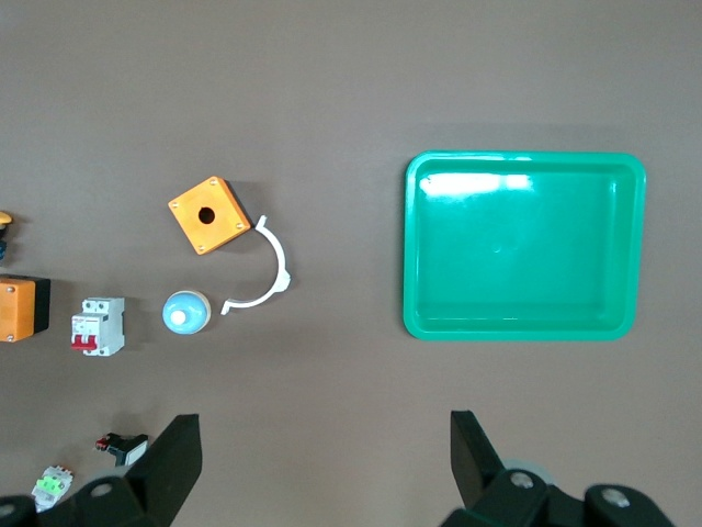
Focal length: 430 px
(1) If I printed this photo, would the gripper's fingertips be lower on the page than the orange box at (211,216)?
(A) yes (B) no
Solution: A
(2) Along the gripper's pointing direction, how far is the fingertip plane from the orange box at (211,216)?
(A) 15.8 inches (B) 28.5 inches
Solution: A
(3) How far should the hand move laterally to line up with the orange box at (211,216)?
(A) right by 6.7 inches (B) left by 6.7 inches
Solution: B
